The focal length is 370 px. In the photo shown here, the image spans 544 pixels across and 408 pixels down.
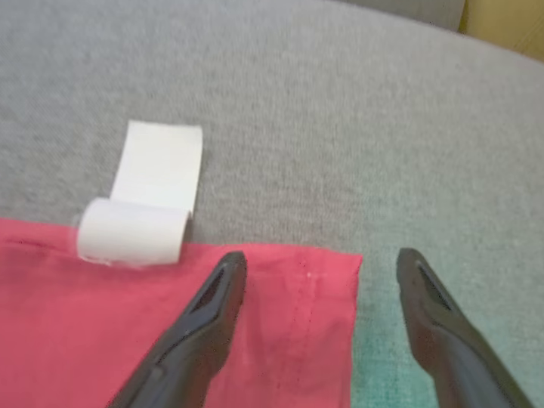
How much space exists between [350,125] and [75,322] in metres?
0.12

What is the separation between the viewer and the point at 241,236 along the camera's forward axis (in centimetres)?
12.5

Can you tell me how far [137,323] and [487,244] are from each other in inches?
5.13

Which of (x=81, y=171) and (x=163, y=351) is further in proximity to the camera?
(x=81, y=171)

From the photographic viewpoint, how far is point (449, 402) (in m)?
0.07

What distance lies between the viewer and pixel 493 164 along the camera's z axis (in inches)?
6.50

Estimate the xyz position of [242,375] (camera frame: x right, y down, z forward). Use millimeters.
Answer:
(-8, 48, 102)

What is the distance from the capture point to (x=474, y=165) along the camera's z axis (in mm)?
162

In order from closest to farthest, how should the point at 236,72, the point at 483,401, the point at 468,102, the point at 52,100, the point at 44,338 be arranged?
1. the point at 483,401
2. the point at 44,338
3. the point at 52,100
4. the point at 236,72
5. the point at 468,102

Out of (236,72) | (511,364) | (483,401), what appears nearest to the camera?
(483,401)

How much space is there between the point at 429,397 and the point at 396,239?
55 millimetres

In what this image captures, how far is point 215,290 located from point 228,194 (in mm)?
48

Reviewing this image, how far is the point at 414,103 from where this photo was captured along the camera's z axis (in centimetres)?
17.6

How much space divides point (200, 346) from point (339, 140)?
10.5 centimetres

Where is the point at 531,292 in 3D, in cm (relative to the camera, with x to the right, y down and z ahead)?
(10.3, 3.5, 13.5)

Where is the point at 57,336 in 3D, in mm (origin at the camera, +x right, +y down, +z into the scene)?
(-55, 34, 99)

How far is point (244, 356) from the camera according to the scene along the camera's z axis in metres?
0.10

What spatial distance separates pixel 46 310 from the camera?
102 mm

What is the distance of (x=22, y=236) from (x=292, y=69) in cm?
12.2

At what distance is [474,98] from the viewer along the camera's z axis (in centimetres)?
18.9

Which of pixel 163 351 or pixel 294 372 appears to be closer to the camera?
pixel 163 351

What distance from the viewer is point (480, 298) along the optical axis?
0.13 meters

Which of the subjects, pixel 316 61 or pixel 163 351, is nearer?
pixel 163 351
